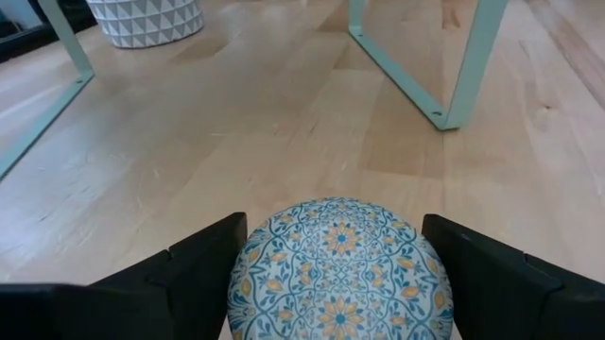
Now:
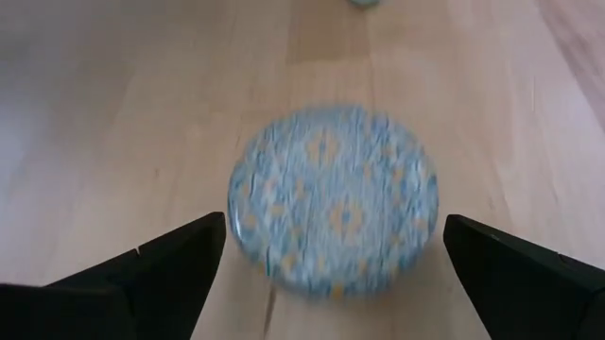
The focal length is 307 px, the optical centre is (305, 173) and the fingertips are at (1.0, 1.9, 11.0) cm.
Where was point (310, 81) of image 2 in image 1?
[379, 189]
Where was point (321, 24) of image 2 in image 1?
[399, 138]
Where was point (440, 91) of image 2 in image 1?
[522, 231]
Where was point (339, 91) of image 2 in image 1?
[408, 203]
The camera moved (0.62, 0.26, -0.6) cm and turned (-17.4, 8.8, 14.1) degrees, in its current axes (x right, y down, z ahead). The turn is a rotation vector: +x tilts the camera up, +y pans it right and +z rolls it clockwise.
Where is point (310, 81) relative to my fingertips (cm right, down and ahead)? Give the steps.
Match in image 1: (379, 189)
Lens distortion: small
Without the rotation = (379, 189) rotated by (17.4, -8.8, -14.1) degrees = (323, 82)
Disparity in x = 323 - 310 = 13 px
Pixels from centre = 323 - 305 = 18 px
Depth = (focal length · move right - pixels from centre · move ahead) / disparity = (307 · 0.62 - 18 · (-0.6)) / 13 = (190.34 - (-10.8)) / 13 = 201.14 / 13 = 15.5 cm
Right of the camera = (x - centre x) · depth / focal length = (310 - 305) · 15.5 / 307 = 0.3 cm
Down from the camera = (y - centre y) · depth / focal length = (81 - 173) · 15.5 / 307 = -4.6 cm
From the fingertips = (right, down, depth) - fingertips = (0.3, -4.6, 15.5) - (1.0, 1.9, 11.0) = (-0.7, -6.5, 4.5) cm
Would closing now pinch that exact spot? no
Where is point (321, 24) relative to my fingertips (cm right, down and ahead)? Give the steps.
Match in image 1: (399, 138)
Lens distortion: small
Without the rotation = (399, 138) rotated by (17.4, -8.8, -14.1) degrees = (332, 22)
Disparity in x = 332 - 321 = 11 px
Pixels from centre = 332 - 305 = 27 px
Depth = (focal length · move right - pixels from centre · move ahead) / disparity = (307 · 0.62 - 27 · (-0.6)) / 11 = (190.34 - (-16.2)) / 11 = 206.54 / 11 = 18.8 cm
Right of the camera = (x - centre x) · depth / focal length = (321 - 305) · 18.8 / 307 = 1.0 cm
Down from the camera = (y - centre y) · depth / focal length = (24 - 173) · 18.8 / 307 = -9.1 cm
From the fingertips = (right, down, depth) - fingertips = (1.0, -9.1, 18.8) - (1.0, 1.9, 11.0) = (0.0, -11.0, 7.8) cm
Would closing now pinch that exact spot? no
